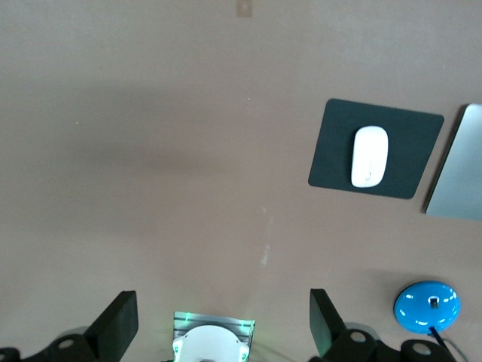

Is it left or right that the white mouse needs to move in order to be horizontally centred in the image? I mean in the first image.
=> Left
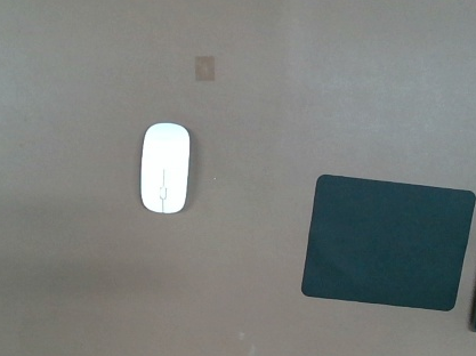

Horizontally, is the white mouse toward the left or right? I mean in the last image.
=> Left
